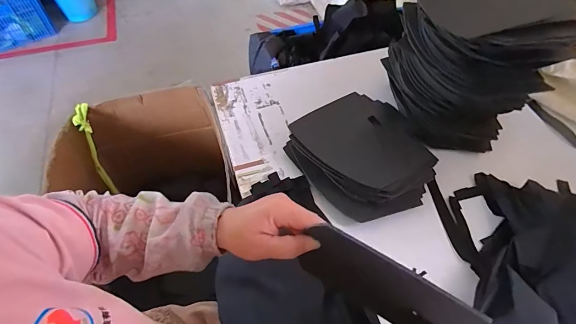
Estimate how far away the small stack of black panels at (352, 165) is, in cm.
66.6
